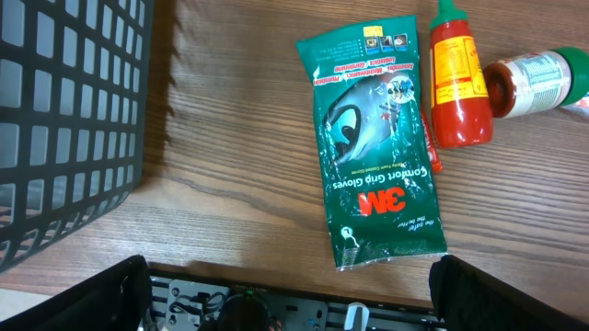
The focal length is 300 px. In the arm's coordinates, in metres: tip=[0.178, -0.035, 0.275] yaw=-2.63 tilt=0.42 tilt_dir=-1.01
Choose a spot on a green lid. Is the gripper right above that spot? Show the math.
Green lid: pixel (448, 14)
Spot straight below the gripper: (298, 183)
Error right in the picture: about 0.167 m
Error up in the picture: about 0.197 m
Picture right, in the arm's axes = (cos(yaw), sin(yaw)) = (cos(-2.63), sin(-2.63)) = (-0.872, -0.490)
Picture up, in the arm's axes = (-sin(yaw), cos(yaw)) = (0.490, -0.872)
Move = error right * picture right + error up * picture up = 0.167 * (-0.872, -0.490) + 0.197 * (0.490, -0.872) = (-0.049, -0.254) m
New position = tip + move = (0.178, -0.035) + (-0.049, -0.254) = (0.129, -0.289) m
Length of the move = sqrt((-0.049)^2 + (-0.254)^2) = 0.259 m
Lined up (within 0.02 m)? 0.259 >= 0.02, so no
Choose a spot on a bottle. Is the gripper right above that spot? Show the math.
Bottle: pixel (461, 106)
Spot straight below the gripper: (298, 183)
Error right in the picture: about 0.175 m
Error up in the picture: about 0.092 m
Picture right, in the arm's axes = (cos(yaw), sin(yaw)) = (cos(-2.63), sin(-2.63)) = (-0.872, -0.490)
Picture up, in the arm's axes = (-sin(yaw), cos(yaw)) = (0.490, -0.872)
Move = error right * picture right + error up * picture up = 0.175 * (-0.872, -0.490) + 0.092 * (0.490, -0.872) = (-0.108, -0.166) m
New position = tip + move = (0.178, -0.035) + (-0.108, -0.166) = (0.070, -0.201) m
Length of the move = sqrt((-0.108)^2 + (-0.166)^2) = 0.198 m
Lined up (within 0.02 m)? 0.198 >= 0.02, so no
